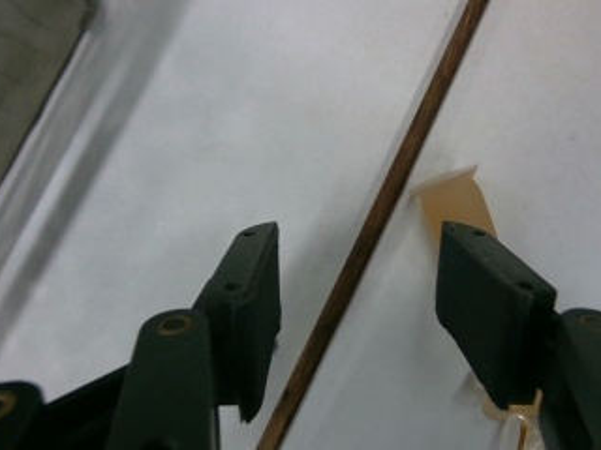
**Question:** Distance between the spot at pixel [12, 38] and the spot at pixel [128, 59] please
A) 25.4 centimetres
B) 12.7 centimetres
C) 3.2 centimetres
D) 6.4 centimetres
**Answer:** C

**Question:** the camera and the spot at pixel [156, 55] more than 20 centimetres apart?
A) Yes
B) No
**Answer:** B

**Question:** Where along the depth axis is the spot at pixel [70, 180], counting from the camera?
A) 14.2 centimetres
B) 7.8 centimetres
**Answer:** A

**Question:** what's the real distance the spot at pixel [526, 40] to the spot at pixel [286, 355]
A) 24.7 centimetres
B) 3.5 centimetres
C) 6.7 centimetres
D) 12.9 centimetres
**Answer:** D

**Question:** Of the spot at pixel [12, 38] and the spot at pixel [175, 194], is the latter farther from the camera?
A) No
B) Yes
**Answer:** B

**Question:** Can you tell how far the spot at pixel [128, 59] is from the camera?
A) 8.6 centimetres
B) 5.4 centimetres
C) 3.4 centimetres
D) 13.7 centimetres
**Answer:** D

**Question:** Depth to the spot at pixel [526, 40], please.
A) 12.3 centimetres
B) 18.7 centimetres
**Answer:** A

